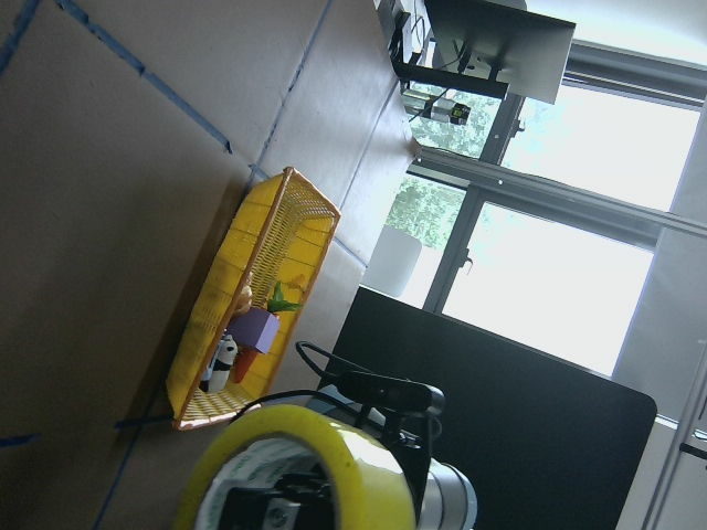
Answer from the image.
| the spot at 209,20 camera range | 0.572 metres |
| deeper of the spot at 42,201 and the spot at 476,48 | The spot at 476,48 |
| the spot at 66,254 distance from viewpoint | 0.500 metres |
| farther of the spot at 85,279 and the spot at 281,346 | The spot at 281,346 |
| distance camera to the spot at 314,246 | 0.975 metres |
